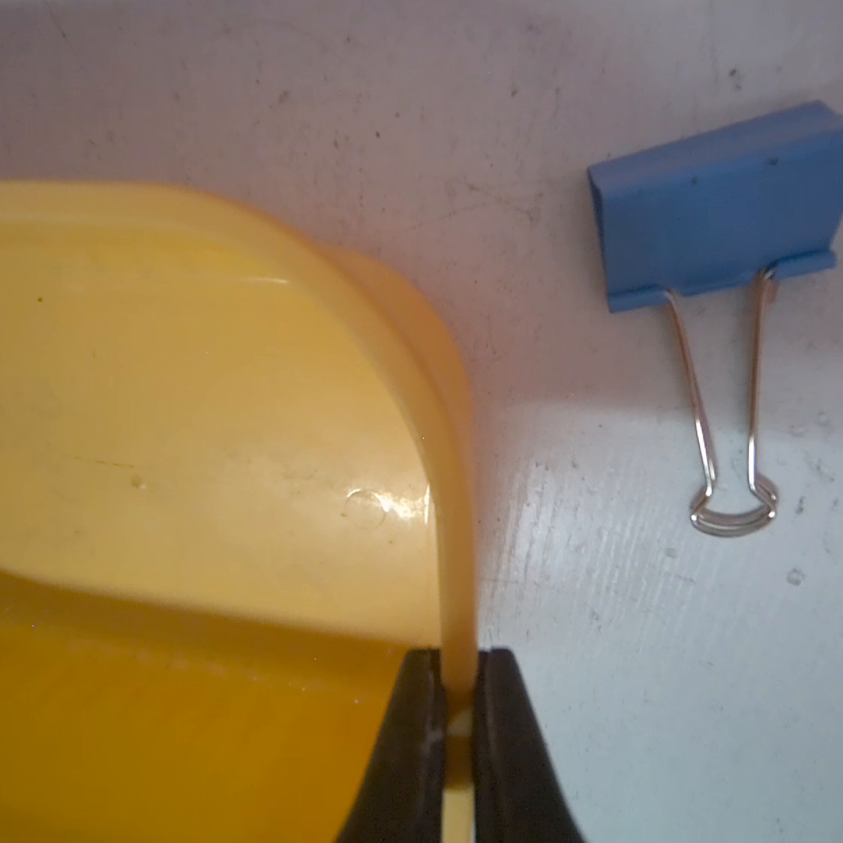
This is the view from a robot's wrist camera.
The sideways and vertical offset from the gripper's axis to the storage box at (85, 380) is 12.2cm to the left and 2.1cm up.
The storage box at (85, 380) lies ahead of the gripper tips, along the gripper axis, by 7.8cm.
